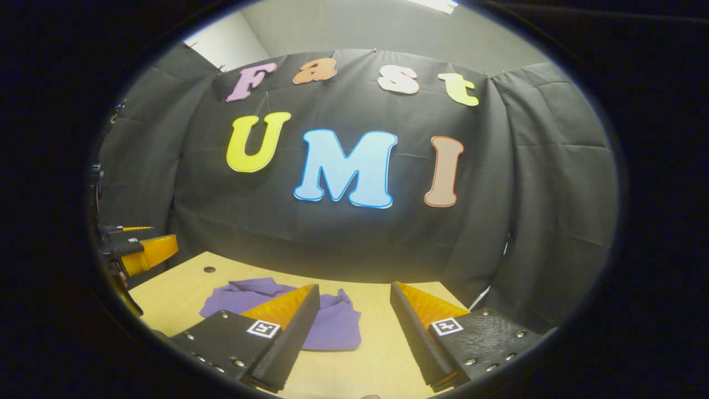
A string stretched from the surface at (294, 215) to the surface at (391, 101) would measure 652 millimetres.
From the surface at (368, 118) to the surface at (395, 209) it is 413 millimetres.
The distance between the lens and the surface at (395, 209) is 624 millimetres.
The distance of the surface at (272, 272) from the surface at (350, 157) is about 595 millimetres.
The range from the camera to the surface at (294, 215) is 637 millimetres.
